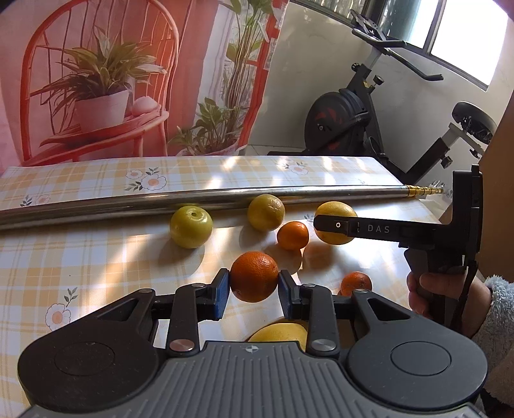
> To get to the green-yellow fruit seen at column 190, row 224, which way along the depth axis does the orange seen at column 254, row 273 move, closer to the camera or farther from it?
farther
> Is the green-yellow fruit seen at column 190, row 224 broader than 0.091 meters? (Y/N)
N
